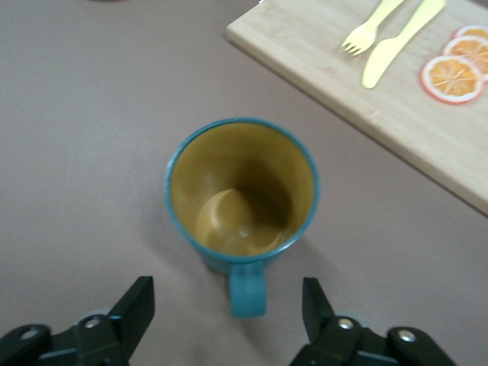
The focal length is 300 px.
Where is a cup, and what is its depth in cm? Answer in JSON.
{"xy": [241, 181], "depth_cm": 24.3}
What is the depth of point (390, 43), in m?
0.312
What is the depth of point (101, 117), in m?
0.285
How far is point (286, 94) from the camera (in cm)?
30.4
